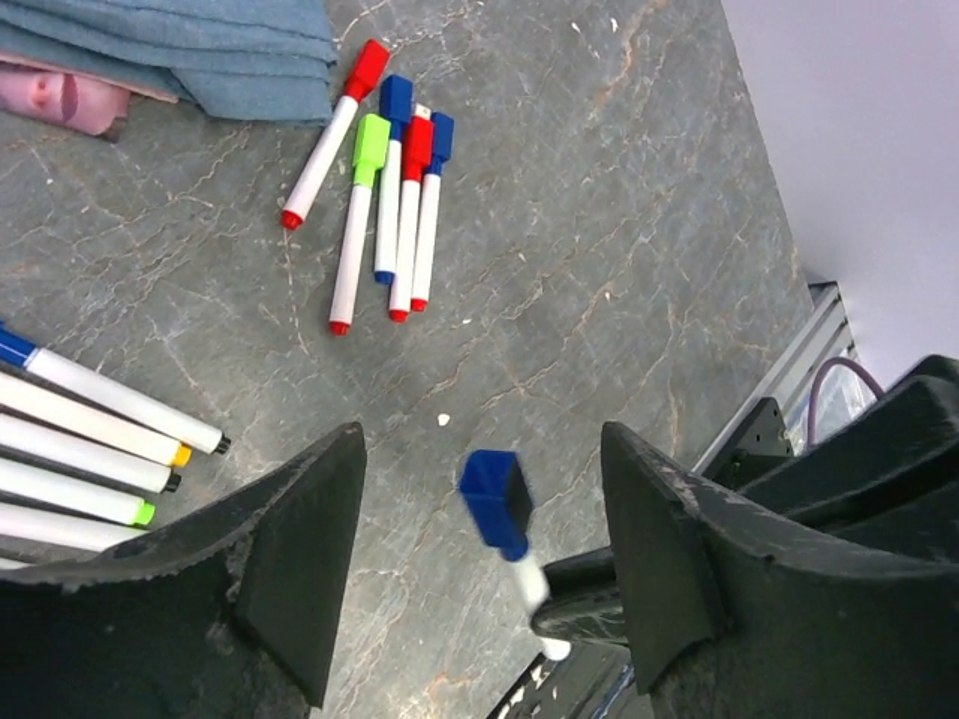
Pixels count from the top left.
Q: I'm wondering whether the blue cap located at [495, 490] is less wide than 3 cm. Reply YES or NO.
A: YES
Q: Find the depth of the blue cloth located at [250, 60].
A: The blue cloth located at [250, 60] sits about 0.225 m away.
